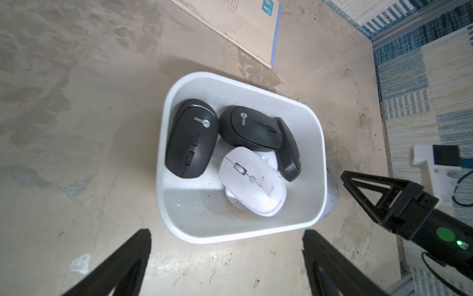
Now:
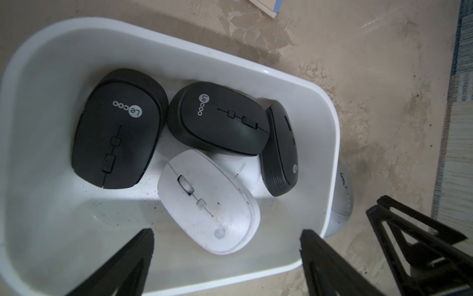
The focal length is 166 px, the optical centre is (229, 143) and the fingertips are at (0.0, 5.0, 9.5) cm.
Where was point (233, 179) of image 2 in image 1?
[267, 164]
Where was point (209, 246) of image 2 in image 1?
[259, 209]
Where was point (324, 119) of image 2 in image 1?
[312, 125]
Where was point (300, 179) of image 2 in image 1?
[302, 169]
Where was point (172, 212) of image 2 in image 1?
[231, 189]
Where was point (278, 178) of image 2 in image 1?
[291, 166]
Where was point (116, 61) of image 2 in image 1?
[195, 94]
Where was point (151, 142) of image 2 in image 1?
[211, 146]
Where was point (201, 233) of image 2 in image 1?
[254, 199]
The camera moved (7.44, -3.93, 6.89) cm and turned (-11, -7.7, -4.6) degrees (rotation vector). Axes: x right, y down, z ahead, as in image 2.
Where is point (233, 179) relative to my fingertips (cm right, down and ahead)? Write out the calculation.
In image 1: (267, 164)
Lens distortion: small
With the camera's turn undone = (267, 164) rotated by (11, 7.7, 4.6) degrees = (290, 136)
Shift in x = 290 - 233 = 57 px
Pixels from centre = 290 - 229 = 61 px
Depth = (focal length * move right - pixels from centre * move ahead) / shift = (166 * 7.44 - 61 * 6.89) / 57 = (1235.04 - 420.29) / 57 = 814.75 / 57 = 14.3 cm
Right of the camera: about 0.4 cm
Down from the camera: about 2.9 cm
From the fingertips = (right, down, depth) - fingertips = (0.4, 2.9, 14.3) - (0.0, 5.0, 9.5) = (0.4, -2.1, 4.8) cm
Is that point where the fingertips would close? no
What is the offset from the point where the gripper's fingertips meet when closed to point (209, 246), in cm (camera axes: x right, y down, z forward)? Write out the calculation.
In image 1: (259, 209)
Lens distortion: small
With the camera's turn undone = (259, 209) rotated by (11, 7.7, 4.6) degrees = (276, 179)
Shift in x = 276 - 209 = 67 px
Pixels from centre = 276 - 229 = 47 px
Depth = (focal length * move right - pixels from centre * move ahead) / shift = (166 * 7.44 - 47 * 6.89) / 67 = (1235.04 - 323.83) / 67 = 911.21 / 67 = 13.6 cm
Right of the camera: about -1.7 cm
Down from the camera: about 7.9 cm
From the fingertips = (right, down, depth) - fingertips = (-1.7, 7.9, 13.6) - (0.0, 5.0, 9.5) = (-1.7, 2.9, 4.1) cm
Is that point where the fingertips would close? no
